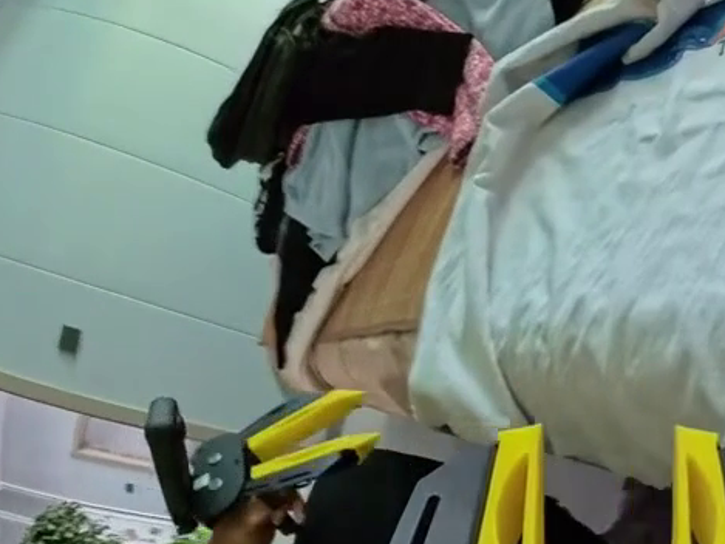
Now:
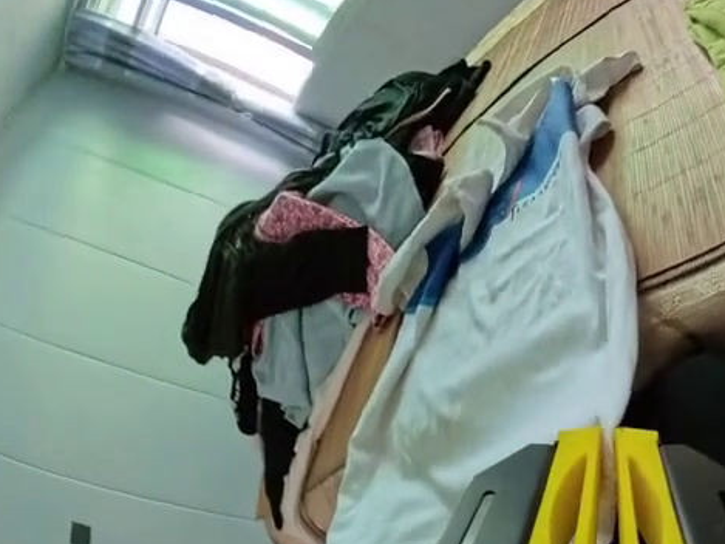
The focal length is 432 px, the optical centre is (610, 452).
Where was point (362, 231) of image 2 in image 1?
[464, 39]
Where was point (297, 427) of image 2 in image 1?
[323, 259]
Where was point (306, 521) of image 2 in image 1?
[314, 373]
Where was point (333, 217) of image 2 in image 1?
[428, 15]
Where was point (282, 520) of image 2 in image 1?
[285, 359]
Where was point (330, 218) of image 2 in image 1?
[424, 16]
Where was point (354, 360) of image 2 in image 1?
[414, 196]
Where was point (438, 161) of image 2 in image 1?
out of view
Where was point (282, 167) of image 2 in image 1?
out of view
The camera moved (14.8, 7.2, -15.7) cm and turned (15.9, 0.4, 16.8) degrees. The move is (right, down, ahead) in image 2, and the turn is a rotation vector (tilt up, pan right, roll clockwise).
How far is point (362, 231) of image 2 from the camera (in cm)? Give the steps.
In image 1: (464, 39)
Lens distortion: too large to triangulate
Estimated depth ≈ 80.9 cm
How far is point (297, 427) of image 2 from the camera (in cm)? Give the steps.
In image 1: (323, 259)
Lens distortion: too large to triangulate
Estimated depth ≈ 101.4 cm
